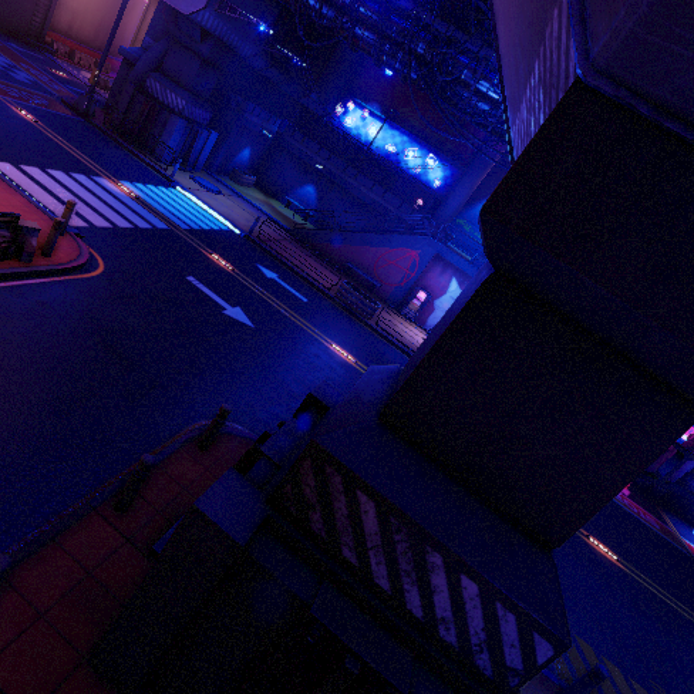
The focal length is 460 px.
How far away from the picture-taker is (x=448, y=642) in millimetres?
4682

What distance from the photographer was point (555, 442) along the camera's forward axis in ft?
14.6

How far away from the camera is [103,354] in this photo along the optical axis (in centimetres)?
965

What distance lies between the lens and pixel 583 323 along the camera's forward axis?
4051mm

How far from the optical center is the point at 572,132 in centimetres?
339

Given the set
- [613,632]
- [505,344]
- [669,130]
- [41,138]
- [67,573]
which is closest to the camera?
[669,130]

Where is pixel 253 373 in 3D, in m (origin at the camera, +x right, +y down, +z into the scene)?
(-2.64, 0.70, 12.70)

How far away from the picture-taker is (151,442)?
28.0 feet

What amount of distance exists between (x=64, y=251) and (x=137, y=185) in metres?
9.72

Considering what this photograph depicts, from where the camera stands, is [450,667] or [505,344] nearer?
[505,344]

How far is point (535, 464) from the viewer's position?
14.9 ft

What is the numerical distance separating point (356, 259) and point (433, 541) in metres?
24.7

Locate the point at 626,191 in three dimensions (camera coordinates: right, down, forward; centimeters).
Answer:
(205, -116, 340)

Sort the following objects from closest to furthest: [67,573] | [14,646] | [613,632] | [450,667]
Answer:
[450,667] → [14,646] → [67,573] → [613,632]

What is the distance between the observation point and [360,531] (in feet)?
15.3

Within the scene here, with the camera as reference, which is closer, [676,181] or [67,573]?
[676,181]

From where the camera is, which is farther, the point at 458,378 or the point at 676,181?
the point at 458,378

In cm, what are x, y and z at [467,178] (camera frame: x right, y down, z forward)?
(967, -1377, 3671)

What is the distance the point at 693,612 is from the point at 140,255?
2243 cm

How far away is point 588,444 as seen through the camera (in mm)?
4379

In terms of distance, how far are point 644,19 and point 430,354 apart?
294 centimetres

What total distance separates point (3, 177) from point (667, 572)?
2706 cm

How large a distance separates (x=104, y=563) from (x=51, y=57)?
4092 cm
